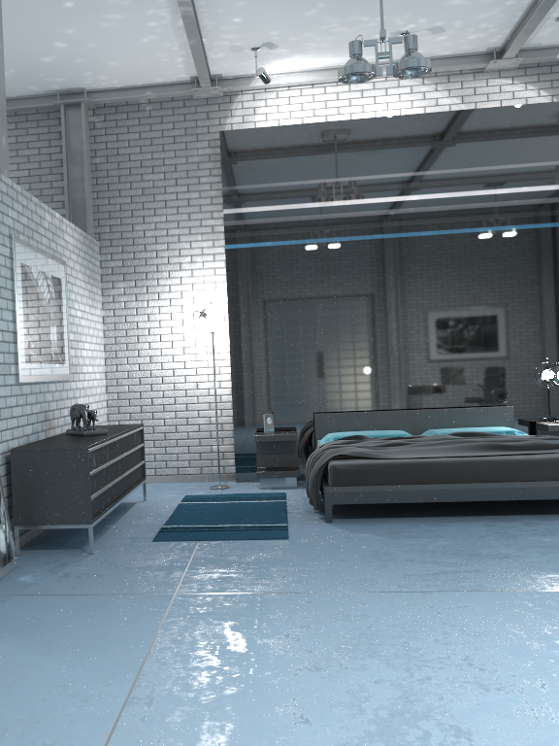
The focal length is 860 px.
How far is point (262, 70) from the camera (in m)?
7.699
